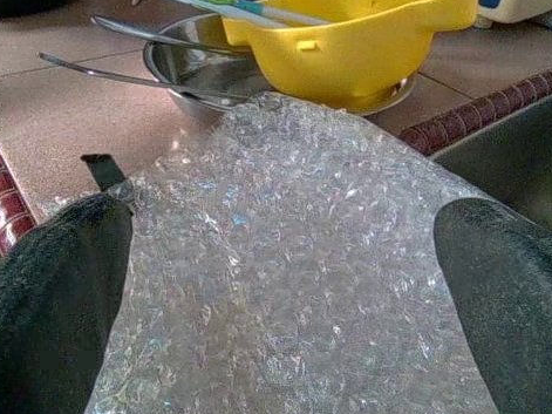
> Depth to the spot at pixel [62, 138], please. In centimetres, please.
approx. 25.6cm
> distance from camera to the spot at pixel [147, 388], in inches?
approx. 4.9in
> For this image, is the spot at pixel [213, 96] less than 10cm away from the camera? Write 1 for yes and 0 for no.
0
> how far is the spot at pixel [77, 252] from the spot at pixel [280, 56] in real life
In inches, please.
approx. 7.7in
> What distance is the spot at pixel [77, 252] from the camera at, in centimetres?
approx. 7.4cm
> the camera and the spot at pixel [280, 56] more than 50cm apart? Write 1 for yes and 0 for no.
0
